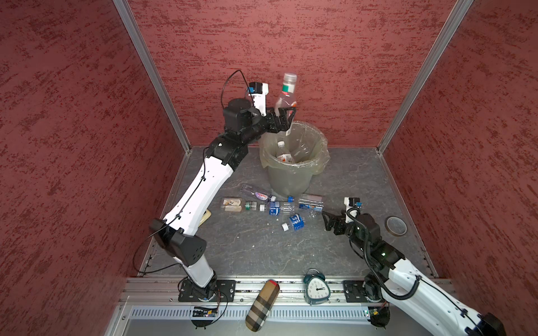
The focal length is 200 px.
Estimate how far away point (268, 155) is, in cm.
82.0
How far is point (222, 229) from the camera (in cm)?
92.0
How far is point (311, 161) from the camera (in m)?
0.790
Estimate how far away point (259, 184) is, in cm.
106.6
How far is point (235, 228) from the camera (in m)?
0.923
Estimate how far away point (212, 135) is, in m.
1.211
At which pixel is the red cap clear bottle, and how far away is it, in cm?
(301, 149), 97.2 cm
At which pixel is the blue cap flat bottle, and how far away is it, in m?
(315, 202), 0.996 m
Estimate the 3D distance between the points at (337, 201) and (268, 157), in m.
0.445
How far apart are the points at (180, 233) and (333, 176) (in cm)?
86.5
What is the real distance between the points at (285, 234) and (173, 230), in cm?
52.3
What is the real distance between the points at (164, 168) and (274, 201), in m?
0.596
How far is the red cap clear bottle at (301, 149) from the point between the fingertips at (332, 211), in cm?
31.9
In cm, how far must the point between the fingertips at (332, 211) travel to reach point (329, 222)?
10.2
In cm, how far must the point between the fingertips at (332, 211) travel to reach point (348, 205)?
11.3
